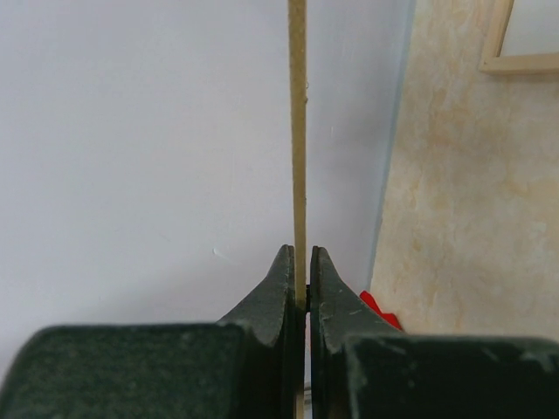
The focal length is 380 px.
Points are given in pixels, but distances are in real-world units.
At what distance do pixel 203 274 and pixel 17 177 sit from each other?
10.17 inches

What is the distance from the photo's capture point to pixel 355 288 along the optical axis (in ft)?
0.331

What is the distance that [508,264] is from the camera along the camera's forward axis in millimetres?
384

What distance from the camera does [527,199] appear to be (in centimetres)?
36.6

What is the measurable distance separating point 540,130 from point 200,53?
40.6cm

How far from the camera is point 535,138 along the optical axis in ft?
1.181

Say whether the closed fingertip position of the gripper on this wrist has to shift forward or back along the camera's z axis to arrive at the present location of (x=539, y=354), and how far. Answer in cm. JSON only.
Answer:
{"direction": "back", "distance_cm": 11.8}

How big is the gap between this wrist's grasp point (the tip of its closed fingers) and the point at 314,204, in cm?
44.5

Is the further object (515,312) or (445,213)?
(445,213)

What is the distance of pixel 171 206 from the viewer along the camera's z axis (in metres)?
0.525

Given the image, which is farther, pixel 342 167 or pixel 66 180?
pixel 342 167

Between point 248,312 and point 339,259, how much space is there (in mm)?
553

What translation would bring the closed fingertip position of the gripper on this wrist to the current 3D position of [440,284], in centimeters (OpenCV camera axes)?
(19.8, 7.8, 32.6)

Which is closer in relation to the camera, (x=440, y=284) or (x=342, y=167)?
(x=440, y=284)

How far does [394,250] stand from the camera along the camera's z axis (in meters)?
0.564

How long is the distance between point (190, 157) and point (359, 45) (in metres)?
0.297

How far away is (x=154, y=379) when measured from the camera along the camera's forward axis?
0.121 ft

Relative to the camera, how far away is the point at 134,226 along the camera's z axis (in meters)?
0.516

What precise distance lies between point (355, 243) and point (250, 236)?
0.602ft

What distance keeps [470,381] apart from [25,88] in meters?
0.537

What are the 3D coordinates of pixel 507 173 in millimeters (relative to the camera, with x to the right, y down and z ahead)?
(246, -39, 389)

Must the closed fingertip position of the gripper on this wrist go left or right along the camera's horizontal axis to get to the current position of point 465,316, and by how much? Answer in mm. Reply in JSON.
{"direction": "right", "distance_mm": 212}

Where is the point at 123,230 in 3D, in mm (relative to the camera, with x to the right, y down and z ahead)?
(-205, 28, 514)

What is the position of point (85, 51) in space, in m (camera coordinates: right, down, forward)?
(-0.227, -0.185, 0.457)

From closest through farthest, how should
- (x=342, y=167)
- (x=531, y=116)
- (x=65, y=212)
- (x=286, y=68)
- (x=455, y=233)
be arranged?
(x=531, y=116) < (x=455, y=233) < (x=65, y=212) < (x=286, y=68) < (x=342, y=167)

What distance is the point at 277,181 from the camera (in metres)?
0.564

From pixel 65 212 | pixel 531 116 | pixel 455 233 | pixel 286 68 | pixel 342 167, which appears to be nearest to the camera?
pixel 531 116
